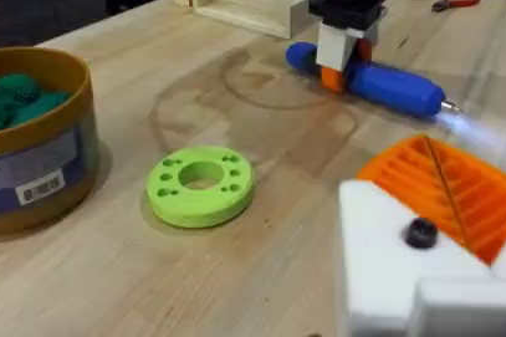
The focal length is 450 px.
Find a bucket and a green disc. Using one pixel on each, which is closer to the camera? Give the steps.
Bucket: at (11, 175), depth ≈ 31.1 cm
Green disc: at (202, 179), depth ≈ 40.4 cm
Depths: 31.1 < 40.4
Answer: bucket
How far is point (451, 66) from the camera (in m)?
0.63
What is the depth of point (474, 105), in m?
0.55
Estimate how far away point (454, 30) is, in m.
0.74
